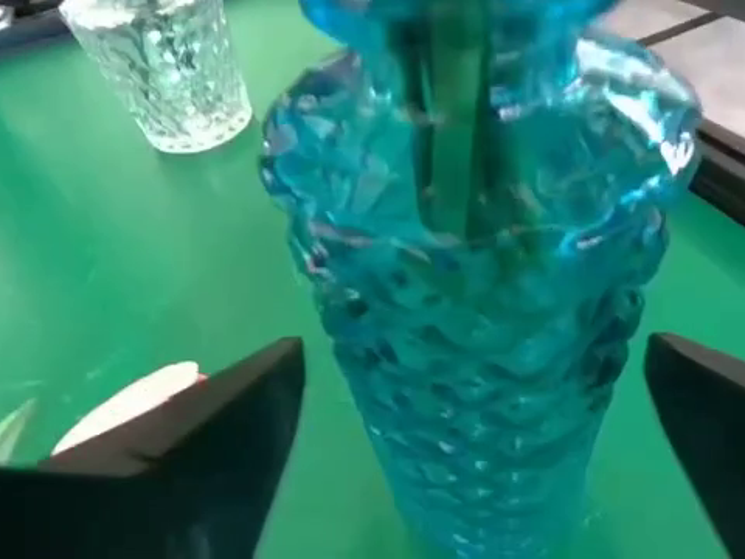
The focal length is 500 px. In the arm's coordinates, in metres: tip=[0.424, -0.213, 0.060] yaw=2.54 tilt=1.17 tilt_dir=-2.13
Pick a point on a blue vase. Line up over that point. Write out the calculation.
Blue vase: pixel (486, 295)
Spot straight below the gripper: (471, 478)
Gap right in the image ~ 0.003 m
Gap up in the image ~ -0.019 m, after correcting for the viewing angle (in raw pixels, the point is above the landing spot)
Image right, in the arm's axes = (cos(yaw), sin(yaw)) = (cos(2.54), sin(2.54)) = (-0.824, 0.566)
Image up, in the arm's axes = (-sin(yaw), cos(yaw)) = (-0.566, -0.824)
Move = gap right * image right + gap up * image up = 0.003 * (-0.824, 0.566) + (-0.019) * (-0.566, -0.824) = (0.008, 0.017) m
Goal = tip + move = (0.424, -0.213) + (0.008, 0.017) = (0.432, -0.196) m
Distance to move = sqrt(0.008**2 + 0.017**2) = 0.019 m
Already lined up (within 0.02 m)? 0.019 < 0.02, so yes
